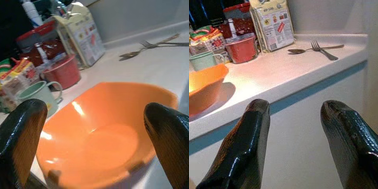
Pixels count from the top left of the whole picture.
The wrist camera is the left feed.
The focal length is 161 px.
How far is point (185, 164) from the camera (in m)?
0.064
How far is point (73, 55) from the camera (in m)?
0.528
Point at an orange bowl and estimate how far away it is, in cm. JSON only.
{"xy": [104, 134], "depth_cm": 26.7}
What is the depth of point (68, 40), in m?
0.562
